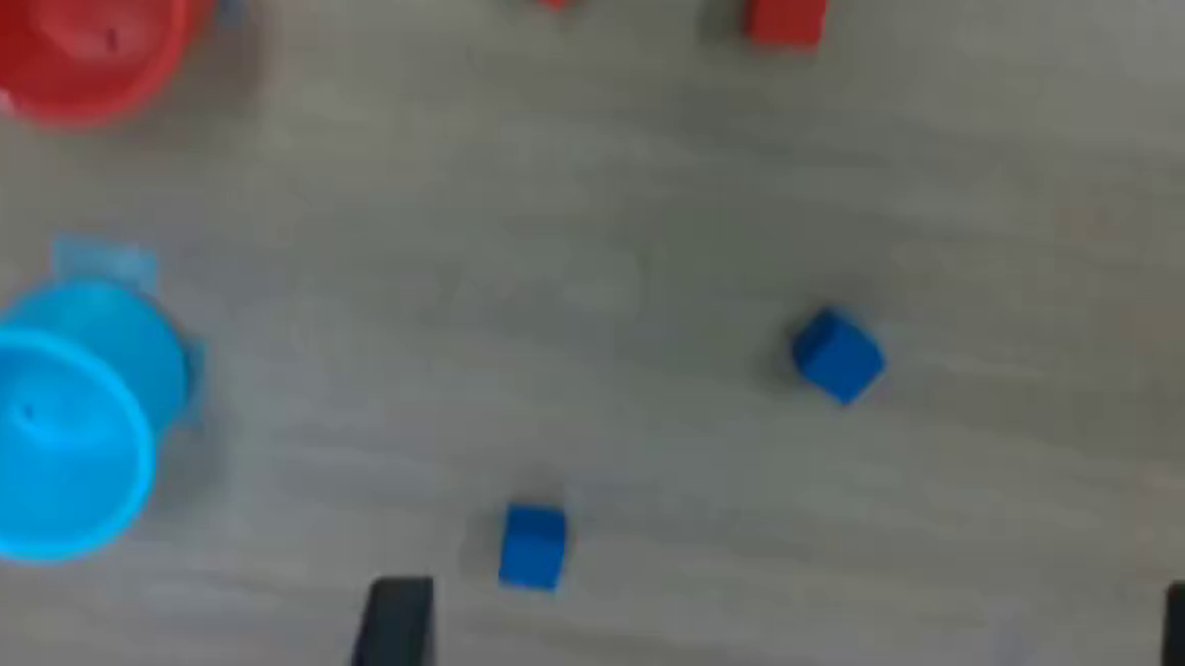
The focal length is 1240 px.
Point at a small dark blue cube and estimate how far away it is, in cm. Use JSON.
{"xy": [838, 354], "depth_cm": 50.6}
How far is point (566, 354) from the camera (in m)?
0.537
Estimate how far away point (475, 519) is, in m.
0.563
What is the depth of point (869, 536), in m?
0.560
